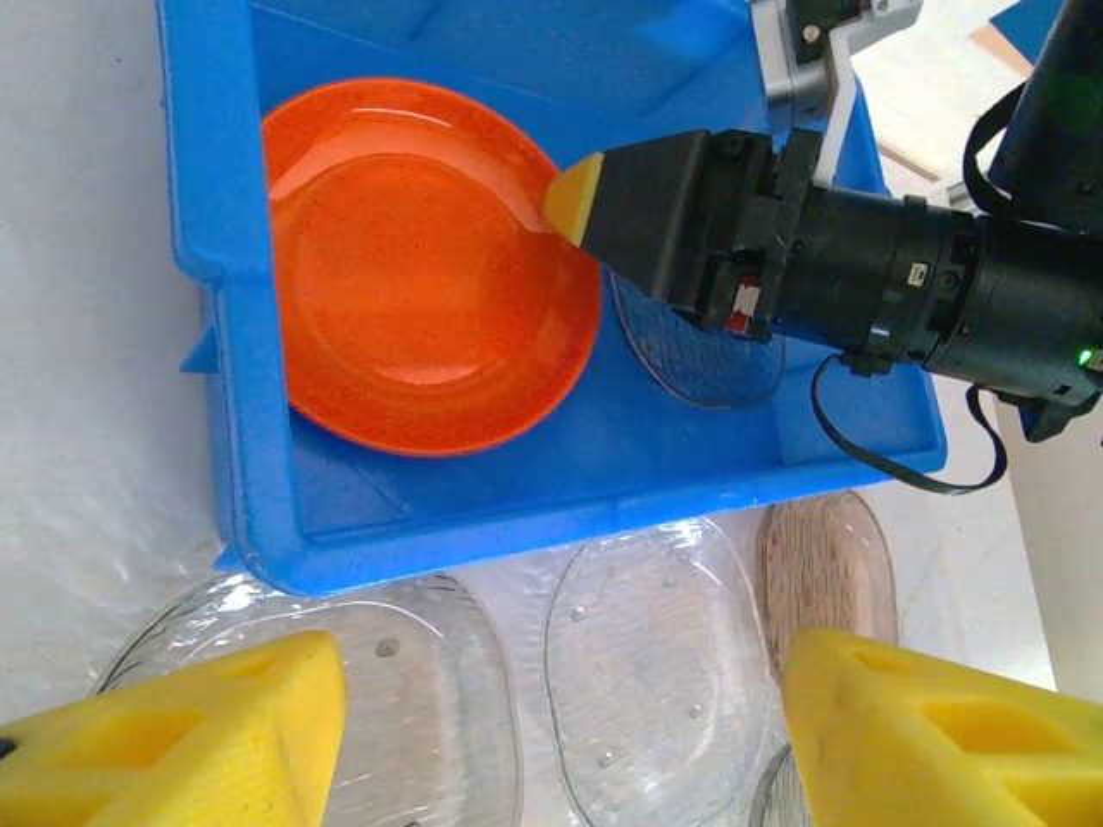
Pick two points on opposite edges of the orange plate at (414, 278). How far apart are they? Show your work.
True size ≈ 14.8 cm
Opposite edges: (422, 83), (451, 455)
Apparent size = sqrt((451 - 422)^2 + (455 - 83)^2) = 373 px
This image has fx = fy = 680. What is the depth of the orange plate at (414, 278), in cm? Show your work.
Distance from the camera = focal length * true size / apparent size = 680 * 14.8 / 373 = 27.0 cm
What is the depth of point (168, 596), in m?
0.216
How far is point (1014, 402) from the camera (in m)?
0.236
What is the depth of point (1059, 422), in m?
0.229
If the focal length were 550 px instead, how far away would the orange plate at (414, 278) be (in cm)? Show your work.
Distance from the camera = focal length * true size / apparent size = 550 * 14.8 / 373 = 21.8 cm
